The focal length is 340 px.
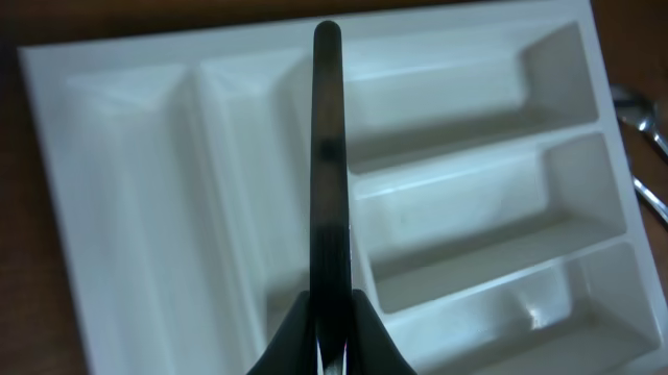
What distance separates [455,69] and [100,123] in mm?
299

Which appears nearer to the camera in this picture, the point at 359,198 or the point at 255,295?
the point at 255,295

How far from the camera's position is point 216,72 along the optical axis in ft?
0.793

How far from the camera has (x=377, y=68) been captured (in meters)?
0.297

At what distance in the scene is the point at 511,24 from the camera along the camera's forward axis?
285 millimetres

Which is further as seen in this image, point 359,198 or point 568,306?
point 568,306

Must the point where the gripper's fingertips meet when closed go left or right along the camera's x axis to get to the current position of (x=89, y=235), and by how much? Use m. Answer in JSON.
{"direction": "left", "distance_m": 0.148}

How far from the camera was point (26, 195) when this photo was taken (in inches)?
9.37

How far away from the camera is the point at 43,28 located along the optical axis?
24.9 centimetres

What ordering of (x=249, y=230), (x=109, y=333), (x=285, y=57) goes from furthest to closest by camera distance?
(x=249, y=230) → (x=285, y=57) → (x=109, y=333)

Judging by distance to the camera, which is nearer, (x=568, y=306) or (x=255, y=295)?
(x=255, y=295)

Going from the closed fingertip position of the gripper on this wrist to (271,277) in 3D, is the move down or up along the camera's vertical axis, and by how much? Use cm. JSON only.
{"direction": "down", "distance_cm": 3.7}

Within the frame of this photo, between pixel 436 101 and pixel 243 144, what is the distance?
179mm

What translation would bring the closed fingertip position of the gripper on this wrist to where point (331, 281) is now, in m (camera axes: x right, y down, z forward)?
(0.000, -0.011, -0.012)

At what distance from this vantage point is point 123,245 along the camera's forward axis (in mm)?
239

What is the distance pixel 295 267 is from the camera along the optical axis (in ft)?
0.900

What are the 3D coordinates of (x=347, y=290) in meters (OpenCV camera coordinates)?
(0.003, 0.025, 0.083)

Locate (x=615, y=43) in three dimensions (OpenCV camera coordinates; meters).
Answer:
(0.315, -0.164, 0.378)

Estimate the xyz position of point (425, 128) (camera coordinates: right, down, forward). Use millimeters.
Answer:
(81, -54, 309)

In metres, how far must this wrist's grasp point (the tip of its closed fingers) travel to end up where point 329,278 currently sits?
0.016

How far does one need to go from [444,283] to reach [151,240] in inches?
8.99

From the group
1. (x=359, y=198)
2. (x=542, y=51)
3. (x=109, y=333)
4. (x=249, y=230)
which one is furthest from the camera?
(x=542, y=51)

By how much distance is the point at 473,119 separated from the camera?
0.322m

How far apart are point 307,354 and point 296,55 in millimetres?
225

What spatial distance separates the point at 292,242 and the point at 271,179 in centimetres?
5.4

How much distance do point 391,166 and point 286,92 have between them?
0.104 m

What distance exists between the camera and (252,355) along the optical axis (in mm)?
262
